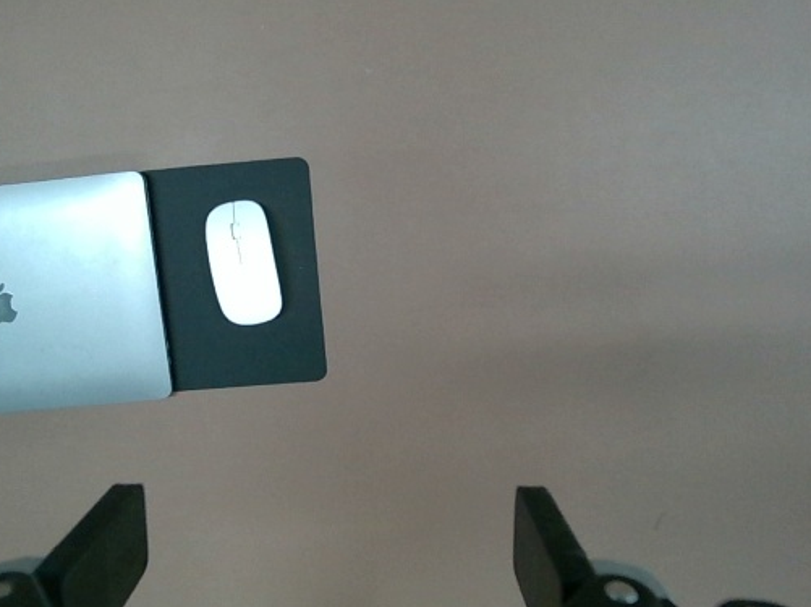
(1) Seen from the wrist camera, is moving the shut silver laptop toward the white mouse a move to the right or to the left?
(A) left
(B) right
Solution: B
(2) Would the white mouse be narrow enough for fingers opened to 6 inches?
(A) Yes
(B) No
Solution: A
